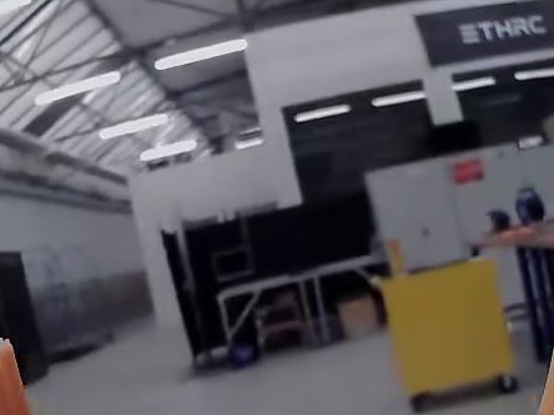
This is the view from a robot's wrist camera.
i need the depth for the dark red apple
No dark red apple in view, so I can't say.
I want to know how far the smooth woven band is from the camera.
I can't tell, because I don't see any smooth woven band.
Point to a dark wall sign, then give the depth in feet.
(452,52), 20.4 feet
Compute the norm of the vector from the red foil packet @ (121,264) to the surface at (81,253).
I can't spot any red foil packet.
